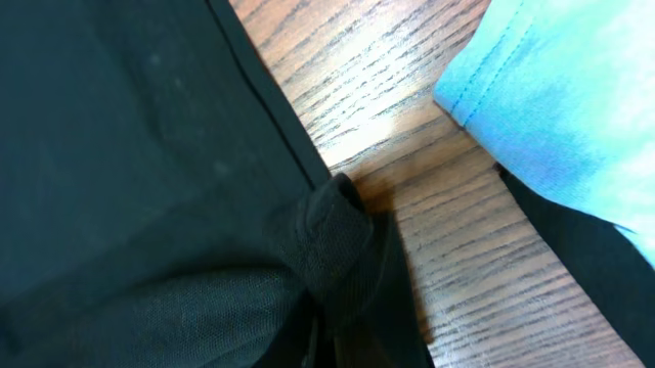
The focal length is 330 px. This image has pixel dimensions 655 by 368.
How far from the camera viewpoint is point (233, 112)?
14.3 cm

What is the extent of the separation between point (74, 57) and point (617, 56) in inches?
8.64

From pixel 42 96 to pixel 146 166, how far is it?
6.9cm

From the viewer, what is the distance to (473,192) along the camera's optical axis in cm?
12.5

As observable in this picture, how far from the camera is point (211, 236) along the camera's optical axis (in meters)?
0.157

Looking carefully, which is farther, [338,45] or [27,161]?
[27,161]

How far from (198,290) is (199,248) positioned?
21 millimetres

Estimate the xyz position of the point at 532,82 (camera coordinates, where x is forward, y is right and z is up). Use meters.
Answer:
(0.106, 0.067, 0.032)

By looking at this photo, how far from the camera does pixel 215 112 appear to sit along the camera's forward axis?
145 mm

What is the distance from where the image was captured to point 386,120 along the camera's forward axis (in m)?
0.129

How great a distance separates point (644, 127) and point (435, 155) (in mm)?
61

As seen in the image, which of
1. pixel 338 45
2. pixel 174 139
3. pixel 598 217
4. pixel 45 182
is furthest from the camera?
pixel 45 182

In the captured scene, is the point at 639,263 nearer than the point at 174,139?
Yes

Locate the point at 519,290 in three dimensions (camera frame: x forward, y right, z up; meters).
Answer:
(0.127, 0.075, -0.042)

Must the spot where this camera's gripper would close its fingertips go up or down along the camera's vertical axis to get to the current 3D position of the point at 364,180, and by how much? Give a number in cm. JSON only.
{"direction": "up", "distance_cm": 3.6}

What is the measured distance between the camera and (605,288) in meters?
0.117

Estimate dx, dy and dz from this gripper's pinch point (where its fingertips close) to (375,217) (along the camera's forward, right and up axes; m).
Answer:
(0.040, 0.021, 0.021)

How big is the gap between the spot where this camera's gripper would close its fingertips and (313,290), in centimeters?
1.2

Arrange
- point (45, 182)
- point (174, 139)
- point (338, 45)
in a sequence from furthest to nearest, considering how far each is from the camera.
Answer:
point (45, 182), point (174, 139), point (338, 45)

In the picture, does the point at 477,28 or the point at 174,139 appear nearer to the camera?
the point at 477,28

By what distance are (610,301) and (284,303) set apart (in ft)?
0.408

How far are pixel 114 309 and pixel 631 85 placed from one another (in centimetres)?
24.5

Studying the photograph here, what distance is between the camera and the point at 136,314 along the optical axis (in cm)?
17.6

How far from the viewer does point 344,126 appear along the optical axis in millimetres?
133

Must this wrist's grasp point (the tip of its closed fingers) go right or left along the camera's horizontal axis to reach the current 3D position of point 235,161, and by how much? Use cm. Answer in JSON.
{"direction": "left", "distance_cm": 3.9}

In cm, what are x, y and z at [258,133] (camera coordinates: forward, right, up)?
(14.2, -2.8, 2.1)

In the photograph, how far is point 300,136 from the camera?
5.44 inches
